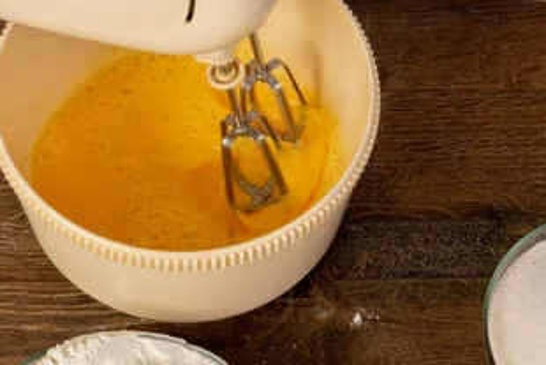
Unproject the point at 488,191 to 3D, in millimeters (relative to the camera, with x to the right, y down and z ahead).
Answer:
(166, 7, 848)

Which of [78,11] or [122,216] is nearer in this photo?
[78,11]

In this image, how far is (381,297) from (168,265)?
0.20 meters

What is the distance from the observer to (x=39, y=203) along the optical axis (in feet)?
2.21

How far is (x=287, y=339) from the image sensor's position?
787mm

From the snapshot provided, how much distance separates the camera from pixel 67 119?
2.71ft

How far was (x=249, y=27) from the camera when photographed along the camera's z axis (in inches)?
24.0

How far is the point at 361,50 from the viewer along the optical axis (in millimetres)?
743

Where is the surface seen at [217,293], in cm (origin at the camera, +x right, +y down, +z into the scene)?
(-4, 7, 72)

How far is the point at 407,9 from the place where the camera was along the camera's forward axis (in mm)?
914

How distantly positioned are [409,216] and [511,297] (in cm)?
11

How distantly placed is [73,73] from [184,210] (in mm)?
138

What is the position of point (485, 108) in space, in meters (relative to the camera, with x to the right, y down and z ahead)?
(0.17, -0.06, 0.88)

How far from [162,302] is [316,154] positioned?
170 mm

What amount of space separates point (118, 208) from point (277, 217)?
12 cm

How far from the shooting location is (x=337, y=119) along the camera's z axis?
808mm

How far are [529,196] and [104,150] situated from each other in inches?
12.9

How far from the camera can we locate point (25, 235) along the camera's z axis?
821 millimetres

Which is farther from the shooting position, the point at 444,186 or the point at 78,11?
the point at 444,186

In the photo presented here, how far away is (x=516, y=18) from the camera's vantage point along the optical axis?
3.00 ft

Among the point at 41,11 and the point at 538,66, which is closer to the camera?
the point at 41,11
